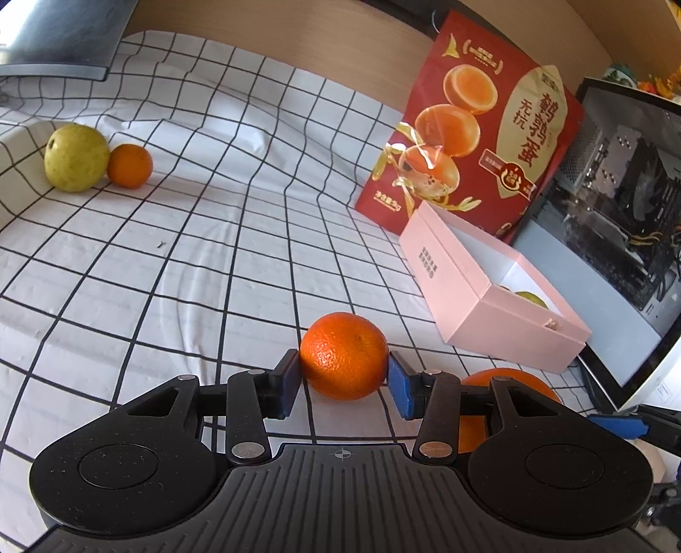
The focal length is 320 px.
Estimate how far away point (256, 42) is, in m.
0.346
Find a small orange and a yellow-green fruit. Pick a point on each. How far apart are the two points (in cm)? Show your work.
Small orange: at (344, 352), depth ≈ 13.9 cm
Yellow-green fruit: at (84, 160), depth ≈ 18.4 cm
Gap in the image plane ≈ 25.0 cm
Depth gap = 18.4 - 13.9 = 4.5 cm
Distance = sqrt(gap in the image plane^2 + depth gap^2) = sqrt(25.0^2 + 4.5^2) = 25.4 cm
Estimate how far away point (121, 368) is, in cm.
12.0
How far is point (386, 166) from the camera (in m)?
0.422
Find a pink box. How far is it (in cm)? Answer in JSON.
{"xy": [459, 266], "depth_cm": 27.8}
